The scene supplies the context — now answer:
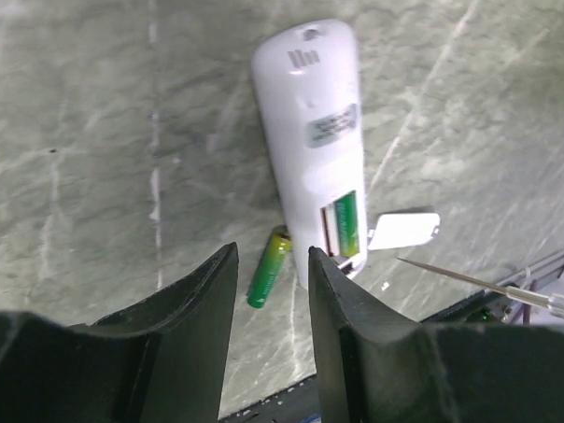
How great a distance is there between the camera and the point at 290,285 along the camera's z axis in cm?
22.0

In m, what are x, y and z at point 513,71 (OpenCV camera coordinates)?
(0.154, -0.094, 0.239)

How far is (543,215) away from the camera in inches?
16.32

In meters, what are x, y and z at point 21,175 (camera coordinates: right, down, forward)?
(-0.084, -0.012, 0.117)

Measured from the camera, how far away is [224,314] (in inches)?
4.68

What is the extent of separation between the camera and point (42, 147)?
116 millimetres

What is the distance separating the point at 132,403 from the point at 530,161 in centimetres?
37.1

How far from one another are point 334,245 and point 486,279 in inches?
12.17

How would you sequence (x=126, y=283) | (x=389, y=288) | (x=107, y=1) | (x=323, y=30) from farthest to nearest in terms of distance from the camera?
(x=389, y=288), (x=126, y=283), (x=323, y=30), (x=107, y=1)

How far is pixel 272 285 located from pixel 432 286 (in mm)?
202

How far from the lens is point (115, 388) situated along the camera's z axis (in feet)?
0.17

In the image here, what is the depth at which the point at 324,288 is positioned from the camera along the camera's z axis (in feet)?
0.32

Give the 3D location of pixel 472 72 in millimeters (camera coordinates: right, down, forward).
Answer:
(114, -84, 216)

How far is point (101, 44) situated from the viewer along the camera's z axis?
0.366 feet

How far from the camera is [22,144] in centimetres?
11.3

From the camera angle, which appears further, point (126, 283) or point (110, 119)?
point (126, 283)

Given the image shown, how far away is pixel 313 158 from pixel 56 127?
0.09 m

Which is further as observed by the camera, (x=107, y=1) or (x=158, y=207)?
(x=158, y=207)

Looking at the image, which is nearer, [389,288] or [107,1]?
[107,1]

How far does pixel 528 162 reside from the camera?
0.32 metres

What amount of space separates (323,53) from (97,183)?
3.69 inches

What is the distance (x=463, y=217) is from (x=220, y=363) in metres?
0.26

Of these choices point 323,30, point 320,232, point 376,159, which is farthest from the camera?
point 376,159
